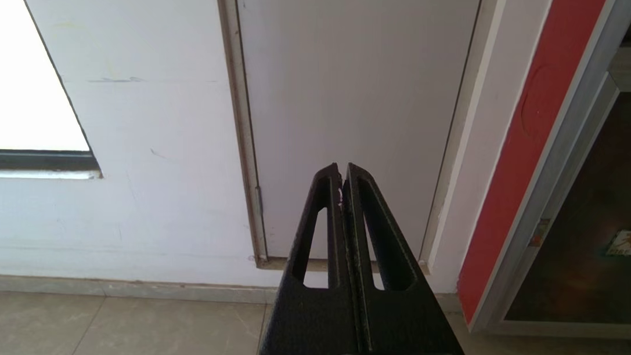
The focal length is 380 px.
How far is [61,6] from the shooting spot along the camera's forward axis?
807 millimetres

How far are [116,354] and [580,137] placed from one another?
1415 millimetres

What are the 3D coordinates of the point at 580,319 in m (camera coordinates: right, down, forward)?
(0.732, 0.393, 1.030)

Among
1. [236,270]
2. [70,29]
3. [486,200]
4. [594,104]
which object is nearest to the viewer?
[594,104]

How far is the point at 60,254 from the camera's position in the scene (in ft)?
4.333

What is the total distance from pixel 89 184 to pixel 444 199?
3.435ft

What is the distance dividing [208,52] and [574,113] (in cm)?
74.0

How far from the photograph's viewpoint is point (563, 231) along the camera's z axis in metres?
0.836

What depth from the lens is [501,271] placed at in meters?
0.919

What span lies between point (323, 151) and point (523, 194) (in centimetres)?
48.4

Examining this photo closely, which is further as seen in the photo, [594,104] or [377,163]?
[377,163]

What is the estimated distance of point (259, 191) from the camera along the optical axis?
1112 mm

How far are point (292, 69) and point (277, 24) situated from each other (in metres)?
0.105

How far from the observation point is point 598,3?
2.000 ft

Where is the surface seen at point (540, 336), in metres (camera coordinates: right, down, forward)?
(0.714, 0.508, 1.183)

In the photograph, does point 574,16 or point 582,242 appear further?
point 582,242

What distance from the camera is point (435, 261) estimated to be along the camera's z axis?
118.9 cm

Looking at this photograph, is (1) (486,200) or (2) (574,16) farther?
(1) (486,200)

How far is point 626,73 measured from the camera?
2.061 ft

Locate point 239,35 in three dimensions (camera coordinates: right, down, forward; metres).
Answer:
(-0.171, -0.319, 0.850)

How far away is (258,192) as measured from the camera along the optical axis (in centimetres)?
111.3

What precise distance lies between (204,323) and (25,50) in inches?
38.24

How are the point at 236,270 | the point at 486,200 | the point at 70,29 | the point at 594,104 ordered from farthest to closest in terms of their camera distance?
1. the point at 236,270
2. the point at 486,200
3. the point at 70,29
4. the point at 594,104
